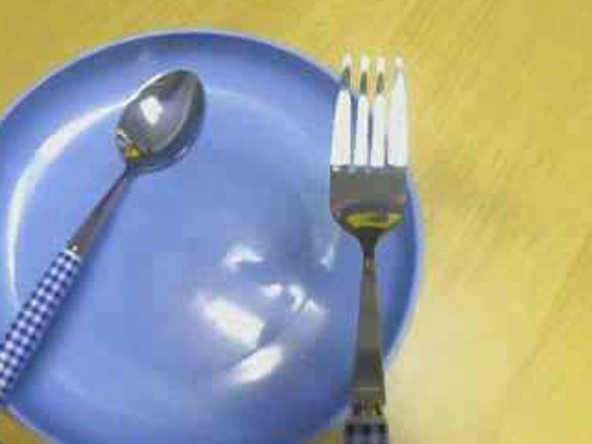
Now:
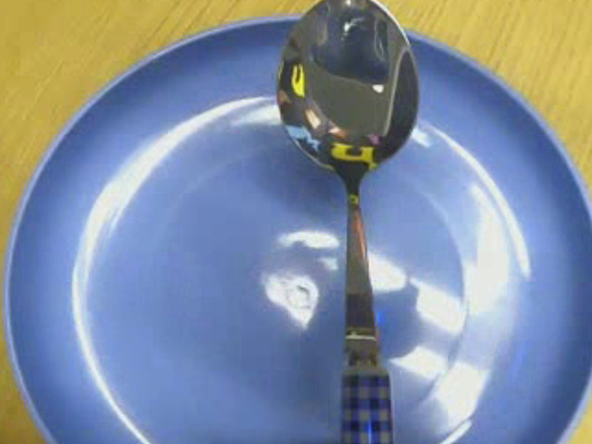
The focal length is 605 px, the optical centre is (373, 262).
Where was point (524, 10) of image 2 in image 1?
[415, 57]
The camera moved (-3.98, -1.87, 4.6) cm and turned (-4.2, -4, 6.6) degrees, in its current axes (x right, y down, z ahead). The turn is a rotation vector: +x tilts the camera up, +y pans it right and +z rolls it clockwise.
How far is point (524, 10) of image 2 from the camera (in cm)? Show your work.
Match in image 1: (415, 57)
Lens distortion: too large to triangulate
Estimated depth ≈ 23.9 cm
